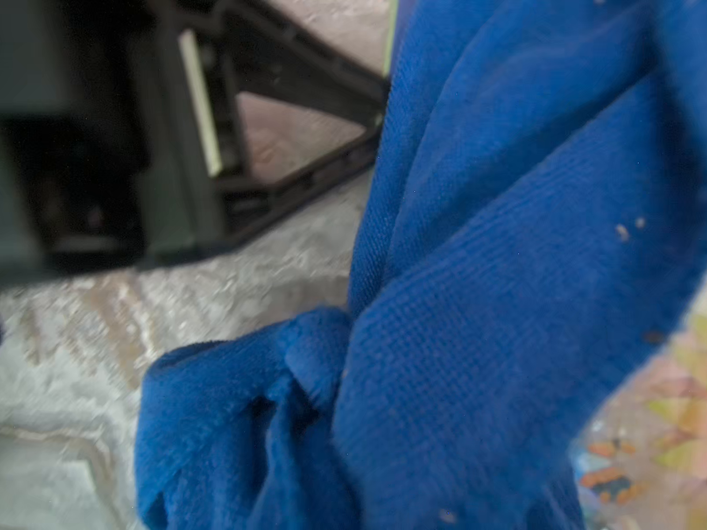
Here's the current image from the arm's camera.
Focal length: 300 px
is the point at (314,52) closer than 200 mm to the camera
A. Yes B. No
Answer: A.
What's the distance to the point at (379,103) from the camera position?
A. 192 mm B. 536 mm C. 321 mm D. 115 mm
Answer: D.
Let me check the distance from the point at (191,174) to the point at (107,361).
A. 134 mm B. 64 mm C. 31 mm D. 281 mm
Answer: A.
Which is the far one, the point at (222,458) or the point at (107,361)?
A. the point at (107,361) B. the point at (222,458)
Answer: A.
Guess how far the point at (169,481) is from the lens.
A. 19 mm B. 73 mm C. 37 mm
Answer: B.
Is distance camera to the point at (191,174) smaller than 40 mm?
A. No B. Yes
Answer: A.
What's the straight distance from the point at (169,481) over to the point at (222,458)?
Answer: 13 mm
